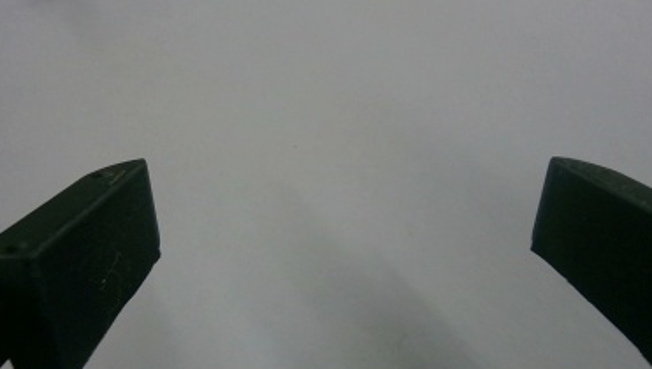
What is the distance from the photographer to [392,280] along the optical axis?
0.149 meters

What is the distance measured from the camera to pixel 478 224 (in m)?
0.162

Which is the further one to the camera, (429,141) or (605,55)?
(605,55)

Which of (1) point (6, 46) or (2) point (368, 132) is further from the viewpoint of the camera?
(1) point (6, 46)

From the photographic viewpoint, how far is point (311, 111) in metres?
0.208

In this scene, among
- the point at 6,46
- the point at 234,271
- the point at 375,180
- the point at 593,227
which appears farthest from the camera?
the point at 6,46

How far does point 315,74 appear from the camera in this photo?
0.226 metres

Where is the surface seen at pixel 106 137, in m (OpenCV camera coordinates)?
(-0.120, -0.025, 0.205)

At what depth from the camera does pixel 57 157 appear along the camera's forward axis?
0.651 feet

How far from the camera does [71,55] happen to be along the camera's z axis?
255 mm

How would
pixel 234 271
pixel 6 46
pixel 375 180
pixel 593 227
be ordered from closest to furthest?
pixel 593 227 → pixel 234 271 → pixel 375 180 → pixel 6 46

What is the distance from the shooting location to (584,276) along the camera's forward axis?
3.08 inches

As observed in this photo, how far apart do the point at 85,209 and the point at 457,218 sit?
14.0 cm

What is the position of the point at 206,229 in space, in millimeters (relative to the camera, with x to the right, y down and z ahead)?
(-53, 20, 167)

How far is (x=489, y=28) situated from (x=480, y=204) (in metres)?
0.138

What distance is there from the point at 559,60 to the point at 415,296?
17.1cm

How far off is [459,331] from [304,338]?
0.181 feet

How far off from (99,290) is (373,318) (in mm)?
99

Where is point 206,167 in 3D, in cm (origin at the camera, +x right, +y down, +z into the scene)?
(-5.9, -0.8, 18.8)

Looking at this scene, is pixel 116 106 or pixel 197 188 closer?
pixel 197 188

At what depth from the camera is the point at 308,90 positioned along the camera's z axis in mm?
219

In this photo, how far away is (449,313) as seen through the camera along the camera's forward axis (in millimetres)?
141
